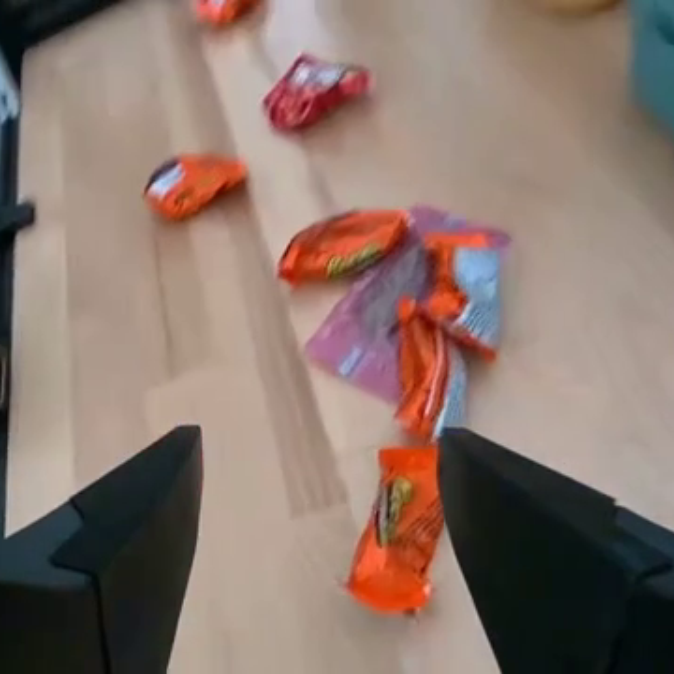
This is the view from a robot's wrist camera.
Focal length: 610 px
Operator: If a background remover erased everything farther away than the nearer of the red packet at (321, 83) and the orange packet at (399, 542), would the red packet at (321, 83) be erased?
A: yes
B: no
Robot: A
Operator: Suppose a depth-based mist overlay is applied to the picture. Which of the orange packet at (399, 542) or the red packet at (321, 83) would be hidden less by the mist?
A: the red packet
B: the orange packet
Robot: B
